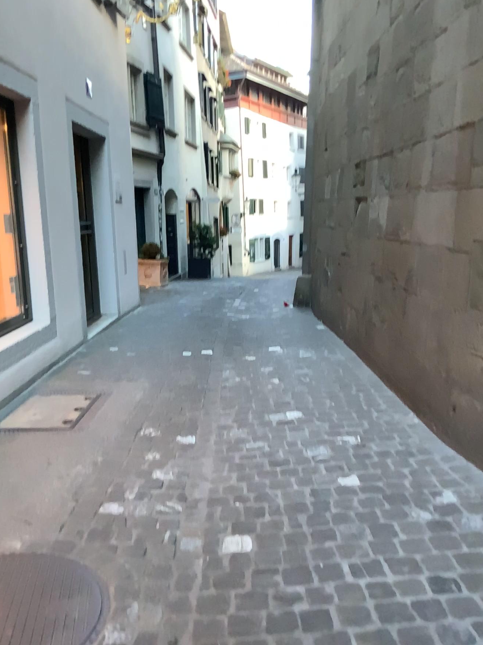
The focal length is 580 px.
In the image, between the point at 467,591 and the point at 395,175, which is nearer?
the point at 467,591

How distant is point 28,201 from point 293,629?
12.4ft

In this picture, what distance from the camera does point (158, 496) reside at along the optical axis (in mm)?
2581

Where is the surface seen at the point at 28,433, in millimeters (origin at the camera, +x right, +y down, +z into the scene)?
(-1227, 636, 3334)

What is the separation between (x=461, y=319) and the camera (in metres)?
2.86

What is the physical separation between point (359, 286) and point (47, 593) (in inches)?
142

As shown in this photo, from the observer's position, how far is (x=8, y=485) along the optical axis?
2.70 meters

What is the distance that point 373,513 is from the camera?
2.36 meters

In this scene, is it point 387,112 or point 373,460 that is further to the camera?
point 387,112

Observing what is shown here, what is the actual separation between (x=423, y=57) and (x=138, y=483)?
2.87m

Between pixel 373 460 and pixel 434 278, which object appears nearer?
pixel 373 460

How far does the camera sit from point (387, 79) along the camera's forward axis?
4.30 m

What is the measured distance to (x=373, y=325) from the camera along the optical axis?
4.46 meters

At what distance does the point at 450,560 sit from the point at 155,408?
2.19 meters

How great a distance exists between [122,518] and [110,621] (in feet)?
2.00

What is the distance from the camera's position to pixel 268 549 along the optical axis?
84.5 inches

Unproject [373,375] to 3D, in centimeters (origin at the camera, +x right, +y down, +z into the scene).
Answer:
(99, 40, 441)

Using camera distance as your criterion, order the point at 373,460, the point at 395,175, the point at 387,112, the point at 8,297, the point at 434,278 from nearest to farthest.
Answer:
the point at 373,460 → the point at 434,278 → the point at 395,175 → the point at 387,112 → the point at 8,297

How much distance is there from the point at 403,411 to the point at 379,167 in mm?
1923

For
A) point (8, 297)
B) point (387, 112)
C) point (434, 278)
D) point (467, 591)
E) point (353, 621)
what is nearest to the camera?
point (353, 621)

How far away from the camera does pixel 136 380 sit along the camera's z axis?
4.41 m

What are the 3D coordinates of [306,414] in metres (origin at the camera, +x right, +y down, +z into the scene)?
(0.41, 0.57, 3.63)

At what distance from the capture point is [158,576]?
2.01m
